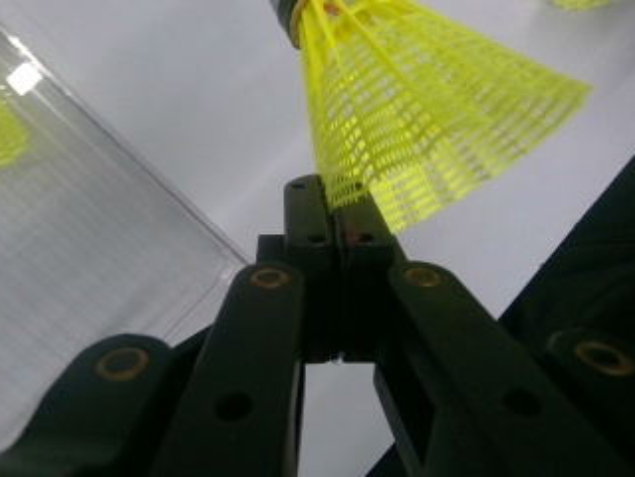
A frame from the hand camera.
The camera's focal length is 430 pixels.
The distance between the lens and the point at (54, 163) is 7.6 inches.
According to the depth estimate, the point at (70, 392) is 2.1 inches from the camera.
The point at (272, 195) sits 8.9 inches from the camera.
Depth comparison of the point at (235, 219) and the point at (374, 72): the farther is the point at (235, 219).
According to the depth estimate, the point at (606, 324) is 13.6 inches from the camera.
